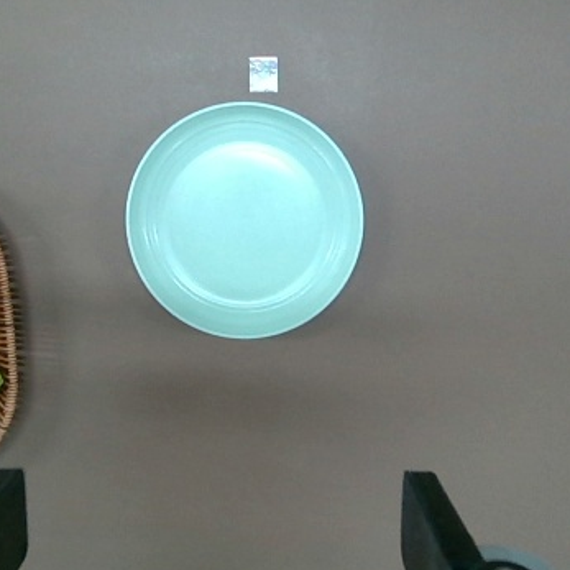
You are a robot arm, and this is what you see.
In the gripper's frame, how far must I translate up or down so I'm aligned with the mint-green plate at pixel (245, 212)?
up by 5.5 cm
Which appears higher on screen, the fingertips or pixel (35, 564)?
the fingertips
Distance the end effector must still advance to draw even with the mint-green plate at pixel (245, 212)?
around 39.0 cm
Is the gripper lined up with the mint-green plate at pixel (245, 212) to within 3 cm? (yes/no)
no
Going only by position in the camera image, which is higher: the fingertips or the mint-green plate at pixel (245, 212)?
the mint-green plate at pixel (245, 212)
